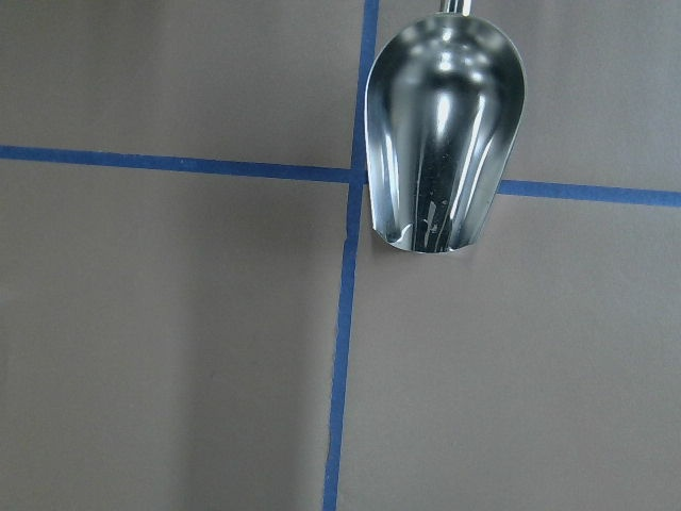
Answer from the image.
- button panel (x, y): no button panel in view
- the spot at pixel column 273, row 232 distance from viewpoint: 35.2 centimetres
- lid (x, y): not found
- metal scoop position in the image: column 444, row 139
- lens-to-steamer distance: steamer not visible
